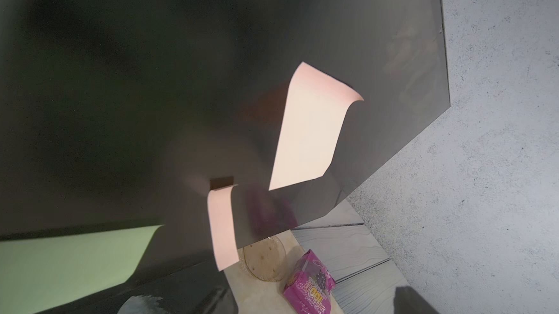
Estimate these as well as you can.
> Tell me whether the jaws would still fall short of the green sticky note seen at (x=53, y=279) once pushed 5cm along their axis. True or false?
false
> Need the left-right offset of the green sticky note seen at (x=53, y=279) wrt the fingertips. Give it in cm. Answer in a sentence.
The lateral move that lines the hand up with the green sticky note seen at (x=53, y=279) is 15.9cm left.
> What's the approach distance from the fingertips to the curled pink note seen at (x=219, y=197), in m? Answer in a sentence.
Moving straight along its axis, the tool tip reaches the level of the curled pink note seen at (x=219, y=197) after 0.080m.
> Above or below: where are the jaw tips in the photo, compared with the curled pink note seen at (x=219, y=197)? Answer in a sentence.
The jaw tips appear below the curled pink note seen at (x=219, y=197) in the photo.
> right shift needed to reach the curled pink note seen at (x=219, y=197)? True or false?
false
